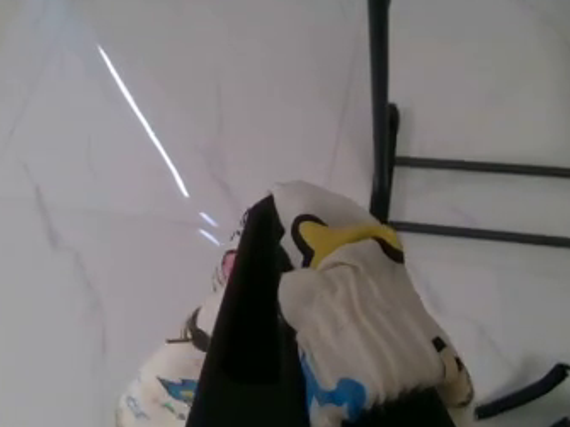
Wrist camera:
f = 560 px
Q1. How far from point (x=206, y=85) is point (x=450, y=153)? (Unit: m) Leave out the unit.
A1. 0.55

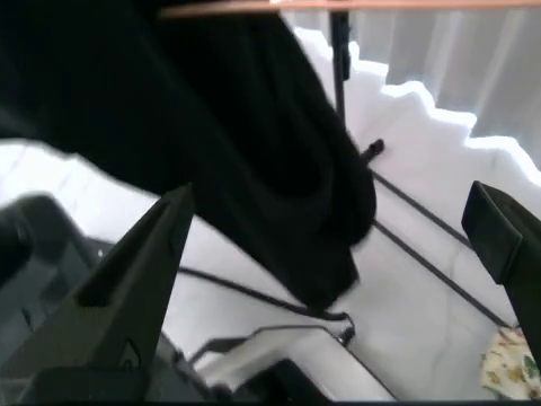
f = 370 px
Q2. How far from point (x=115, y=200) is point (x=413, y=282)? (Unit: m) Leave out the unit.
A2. 1.12

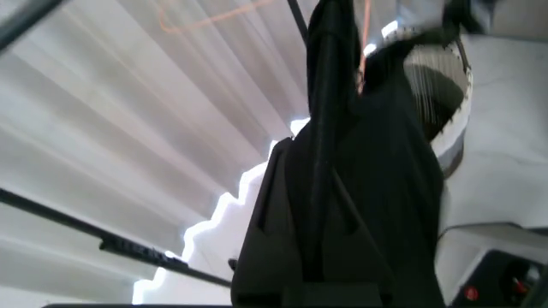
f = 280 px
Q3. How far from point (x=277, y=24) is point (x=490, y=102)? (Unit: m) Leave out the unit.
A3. 0.99

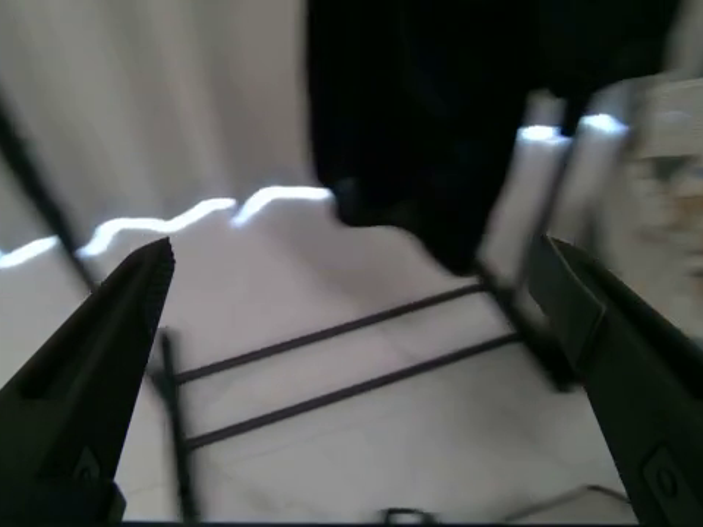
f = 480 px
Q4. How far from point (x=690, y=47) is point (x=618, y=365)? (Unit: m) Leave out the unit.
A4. 1.54

